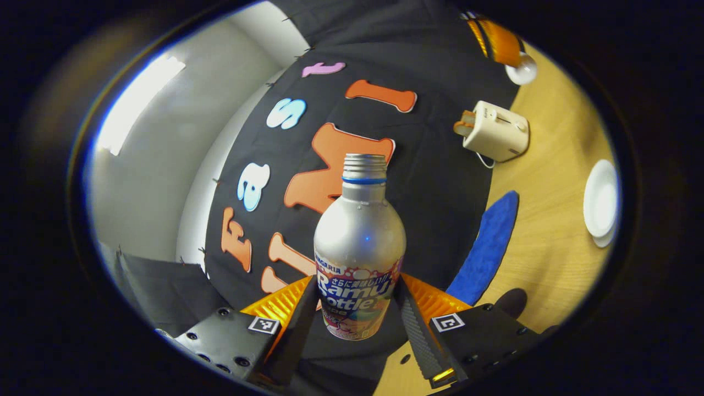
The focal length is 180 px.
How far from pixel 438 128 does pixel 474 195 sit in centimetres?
29.2

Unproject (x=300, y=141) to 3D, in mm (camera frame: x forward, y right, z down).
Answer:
(626, -199, -263)

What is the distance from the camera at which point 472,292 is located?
0.238 m

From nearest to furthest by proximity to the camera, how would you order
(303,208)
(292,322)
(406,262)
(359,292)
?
(292,322), (359,292), (406,262), (303,208)

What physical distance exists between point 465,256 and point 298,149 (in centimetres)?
69.3

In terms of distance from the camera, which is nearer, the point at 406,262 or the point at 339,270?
the point at 339,270

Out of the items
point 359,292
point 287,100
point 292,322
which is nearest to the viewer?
point 292,322

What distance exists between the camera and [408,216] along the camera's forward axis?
47.1 centimetres

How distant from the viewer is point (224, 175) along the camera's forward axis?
80.2 cm

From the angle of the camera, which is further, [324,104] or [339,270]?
[324,104]

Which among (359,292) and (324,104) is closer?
(359,292)

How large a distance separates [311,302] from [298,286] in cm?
1.6

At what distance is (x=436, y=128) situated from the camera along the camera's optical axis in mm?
524

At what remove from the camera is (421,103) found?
0.525 metres

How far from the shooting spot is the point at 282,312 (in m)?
0.077

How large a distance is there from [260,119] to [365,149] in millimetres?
645

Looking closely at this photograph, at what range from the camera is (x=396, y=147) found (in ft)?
1.745

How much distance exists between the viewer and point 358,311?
101 millimetres

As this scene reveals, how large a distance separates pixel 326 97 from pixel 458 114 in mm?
568

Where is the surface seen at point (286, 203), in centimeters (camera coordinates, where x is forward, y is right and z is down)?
(56.3, -21.9, 0.9)

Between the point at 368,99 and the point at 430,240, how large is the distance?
63.1cm

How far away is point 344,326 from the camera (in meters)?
0.111

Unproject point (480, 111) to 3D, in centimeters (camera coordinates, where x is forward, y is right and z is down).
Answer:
(28.4, 31.2, -24.6)
